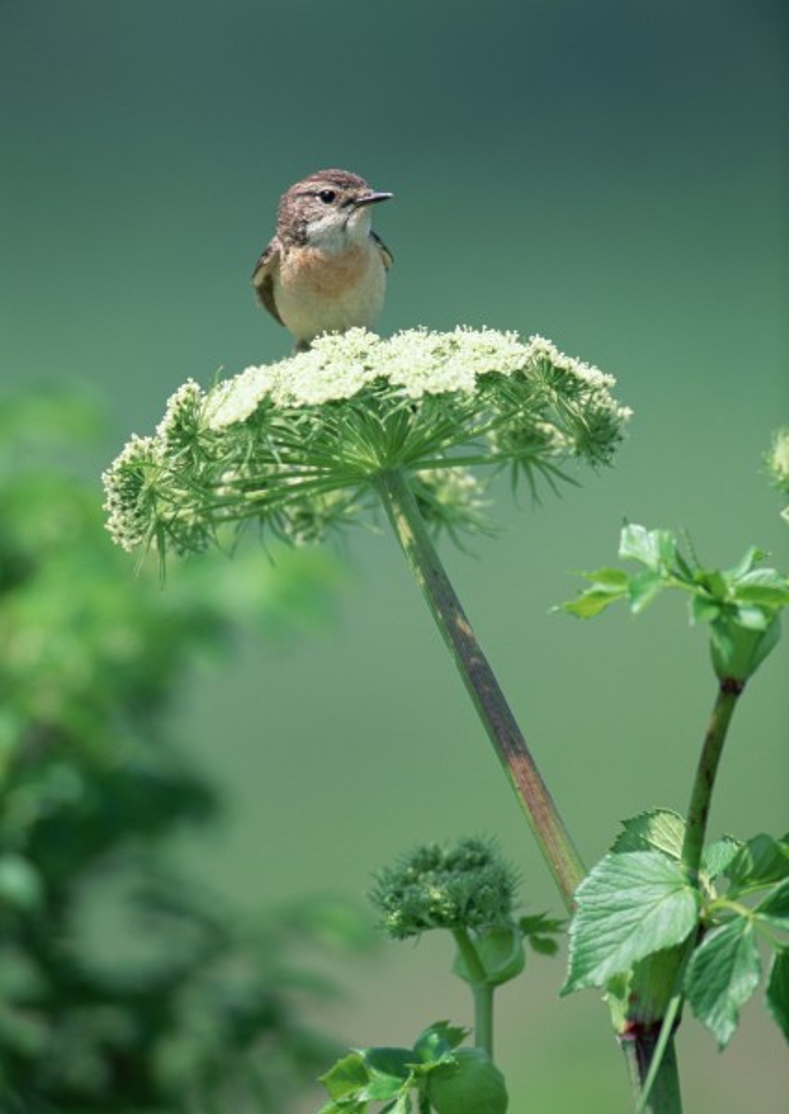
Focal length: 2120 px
the white flower cluster located at x=361, y=433 longest dimension (cm) = 22.3
distance camera to the white flower cluster located at x=361, y=433 (cm) = 90.3
